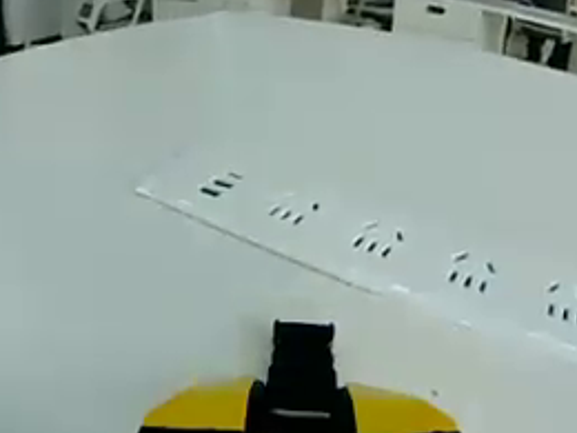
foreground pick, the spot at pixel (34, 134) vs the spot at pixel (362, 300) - the spot at pixel (362, 300)
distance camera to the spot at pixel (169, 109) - 34.7 centimeters
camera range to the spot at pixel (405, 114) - 35.7 centimeters
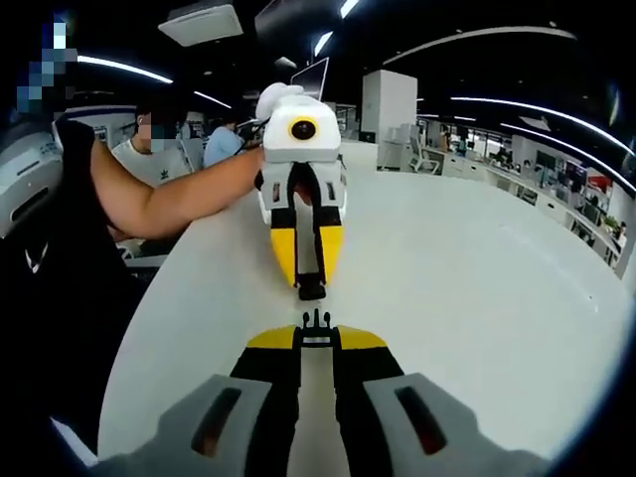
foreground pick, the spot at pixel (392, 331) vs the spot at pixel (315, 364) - the spot at pixel (315, 364)
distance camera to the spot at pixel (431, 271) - 22.3 centimeters
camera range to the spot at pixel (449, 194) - 54.7 centimeters
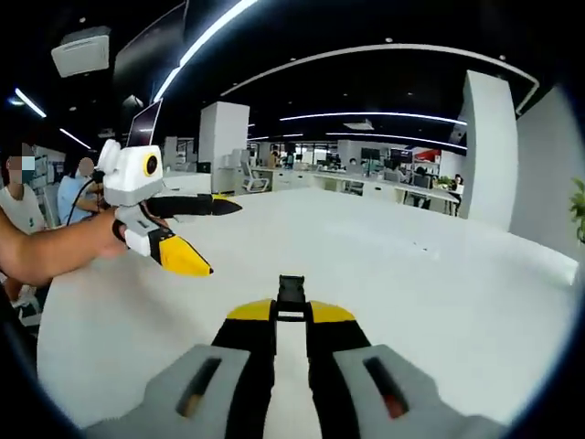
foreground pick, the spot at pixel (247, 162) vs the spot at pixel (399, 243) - the spot at pixel (399, 243)
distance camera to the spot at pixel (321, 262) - 33.6 centimeters
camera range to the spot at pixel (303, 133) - 511.9 centimeters
